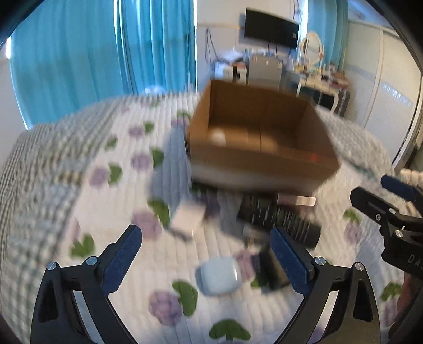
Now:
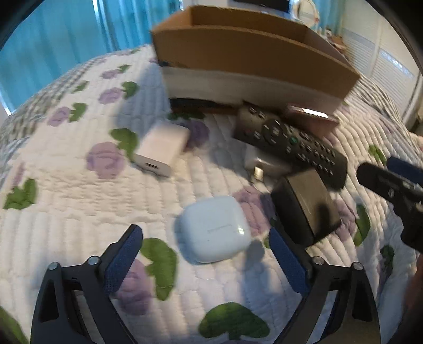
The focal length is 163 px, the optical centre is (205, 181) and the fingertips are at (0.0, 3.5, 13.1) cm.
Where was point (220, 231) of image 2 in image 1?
[224, 277]
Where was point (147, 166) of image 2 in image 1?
[177, 233]
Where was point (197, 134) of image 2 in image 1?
[211, 207]
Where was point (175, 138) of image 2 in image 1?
[196, 214]
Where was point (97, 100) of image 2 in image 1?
[130, 164]
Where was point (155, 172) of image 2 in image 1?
[182, 237]
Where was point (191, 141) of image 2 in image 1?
[207, 213]
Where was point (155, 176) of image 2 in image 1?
[182, 239]
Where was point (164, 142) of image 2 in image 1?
[189, 217]
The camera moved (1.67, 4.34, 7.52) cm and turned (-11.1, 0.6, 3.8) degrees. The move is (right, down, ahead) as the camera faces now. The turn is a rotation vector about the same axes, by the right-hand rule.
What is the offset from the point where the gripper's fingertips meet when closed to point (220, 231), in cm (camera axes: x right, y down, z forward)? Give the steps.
In image 1: (224, 277)
Lens distortion: too large to triangulate
Depth ≈ 10.8 cm
Right of the camera = (x − centre x) × depth / focal length = (220 − 205) × 10.8 / 163 = 1.0 cm
Down from the camera = (y − centre y) × depth / focal length = (231 − 181) × 10.8 / 163 = 3.3 cm
Offset = (right, down, depth) − fingertips = (1.0, 3.3, 10.8) − (0.0, 3.5, 13.1) = (1.0, -0.2, -2.3) cm
Would closing now pinch that exact spot? yes
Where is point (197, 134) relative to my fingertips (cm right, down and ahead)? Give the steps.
In image 1: (211, 207)
Lens distortion: small
With the camera's turn undone = (211, 207) rotated by (11.1, -0.6, -3.8) degrees = (210, 175)
Disparity in y = 175 − 134 = 41 px
Pixels from centre = 175 − 181 = -6 px
Depth = (focal length × move down − pixels from centre × move ahead) / disparity = (163 × 4.34 − (-6) × 7.52) / 41 = (707.42 − (-45.12)) / 41 = 752.54 / 41 = 18.4 cm
Right of the camera = (x − centre x) × depth / focal length = (197 − 205) × 18.4 / 163 = -0.9 cm
Down from the camera = (y − centre y) × depth / focal length = (134 − 181) × 18.4 / 163 = -5.3 cm
Offset = (right, down, depth) − fingertips = (-0.9, -5.3, 18.4) − (0.0, 3.5, 13.1) = (-0.9, -8.8, 5.3) cm
Would closing now pinch that exact spot? no
